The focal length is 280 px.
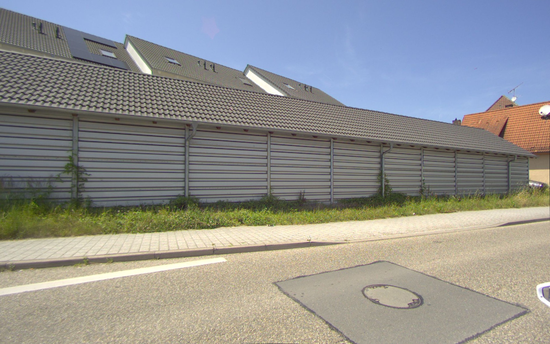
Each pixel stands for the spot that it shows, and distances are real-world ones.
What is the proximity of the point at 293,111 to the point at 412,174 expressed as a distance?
21.6ft

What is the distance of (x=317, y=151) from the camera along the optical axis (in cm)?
1085

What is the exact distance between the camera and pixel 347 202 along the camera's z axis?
10.9 meters

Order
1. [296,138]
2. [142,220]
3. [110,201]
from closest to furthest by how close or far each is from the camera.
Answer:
[142,220] < [110,201] < [296,138]

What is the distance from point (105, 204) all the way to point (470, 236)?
9.31m

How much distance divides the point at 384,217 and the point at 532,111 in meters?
29.6

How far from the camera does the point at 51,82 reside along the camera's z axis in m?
7.65

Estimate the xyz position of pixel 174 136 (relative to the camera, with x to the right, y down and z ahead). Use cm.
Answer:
(-302, -107, 831)

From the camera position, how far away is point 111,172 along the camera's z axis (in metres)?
7.54

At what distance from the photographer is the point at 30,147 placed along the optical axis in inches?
265

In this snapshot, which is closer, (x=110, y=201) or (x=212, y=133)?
(x=110, y=201)

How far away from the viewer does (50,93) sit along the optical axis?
7.05 meters

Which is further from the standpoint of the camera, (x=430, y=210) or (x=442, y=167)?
(x=442, y=167)

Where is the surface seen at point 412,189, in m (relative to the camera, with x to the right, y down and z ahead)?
(6.48, 0.70, 13.48)

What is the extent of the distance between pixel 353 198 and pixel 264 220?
477 centimetres

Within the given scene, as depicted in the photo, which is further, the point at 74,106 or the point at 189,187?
the point at 189,187

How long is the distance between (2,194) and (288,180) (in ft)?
25.0

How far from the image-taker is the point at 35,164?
6864 millimetres

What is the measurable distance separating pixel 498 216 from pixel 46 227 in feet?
43.7

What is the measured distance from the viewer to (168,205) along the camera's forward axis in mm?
7825

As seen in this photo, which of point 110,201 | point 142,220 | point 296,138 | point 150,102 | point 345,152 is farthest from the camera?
point 345,152

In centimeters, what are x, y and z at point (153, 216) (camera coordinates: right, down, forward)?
(-298, 98, 682)

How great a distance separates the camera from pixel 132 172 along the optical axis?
25.5ft
